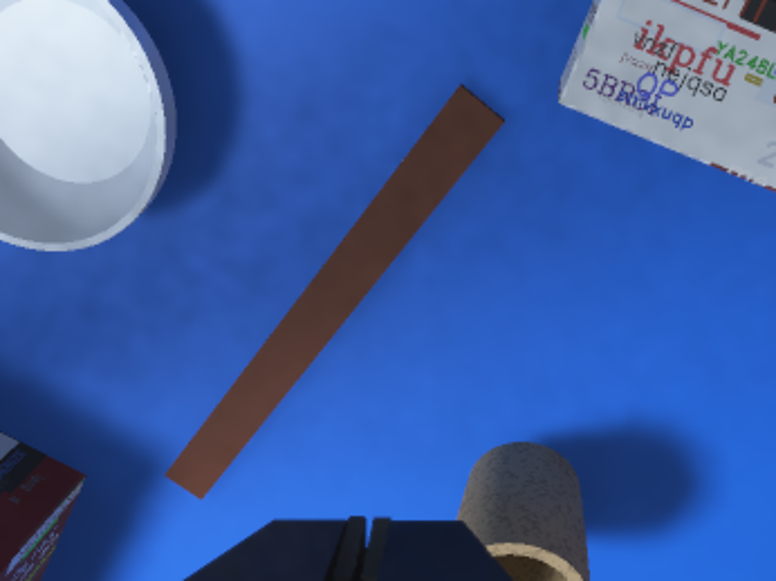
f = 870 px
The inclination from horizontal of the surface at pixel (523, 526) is 88°.
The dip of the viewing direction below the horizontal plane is 65°.
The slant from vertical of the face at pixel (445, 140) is 90°.
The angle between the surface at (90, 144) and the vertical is 90°.
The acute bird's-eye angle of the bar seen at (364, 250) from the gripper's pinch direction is 53°.
